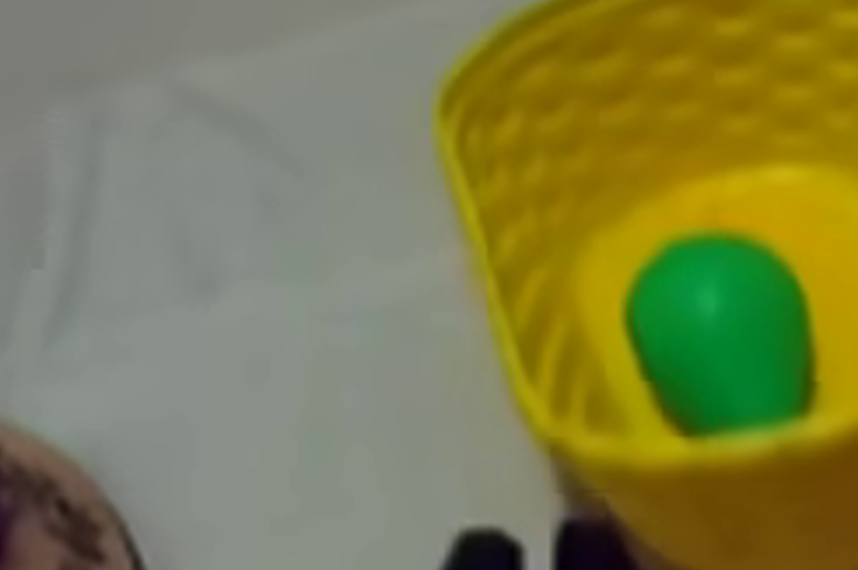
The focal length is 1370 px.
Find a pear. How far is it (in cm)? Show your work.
Pixel: (726, 333)
Edge pixels: (631, 344), (808, 322)
Size in the image = √((808 − 631)² + (344 − 322)²) = 178 px
Actual size ≈ 5.6 cm
Distance from the camera = focal length × actual size ÷ size in the image = 1370 × 5.6 ÷ 178 = 43.1 cm
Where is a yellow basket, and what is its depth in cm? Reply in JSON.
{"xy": [842, 491], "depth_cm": 34.7}
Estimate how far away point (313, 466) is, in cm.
47.8
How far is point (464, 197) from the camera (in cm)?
40.7
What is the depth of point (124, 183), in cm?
61.7
